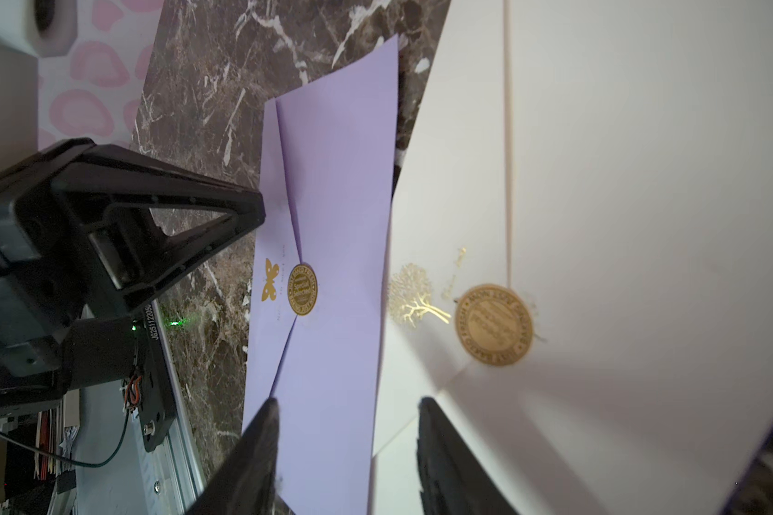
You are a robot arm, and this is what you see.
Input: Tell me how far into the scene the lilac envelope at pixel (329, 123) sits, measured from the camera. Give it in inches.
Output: 6.4 inches.
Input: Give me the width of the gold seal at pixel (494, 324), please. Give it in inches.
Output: 1.0 inches.
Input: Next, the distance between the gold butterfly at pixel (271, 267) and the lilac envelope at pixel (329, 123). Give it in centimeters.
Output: 8.8 centimeters.
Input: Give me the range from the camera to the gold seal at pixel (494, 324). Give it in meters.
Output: 0.104 meters.
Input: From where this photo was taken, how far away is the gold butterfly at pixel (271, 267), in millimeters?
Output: 193 millimeters.
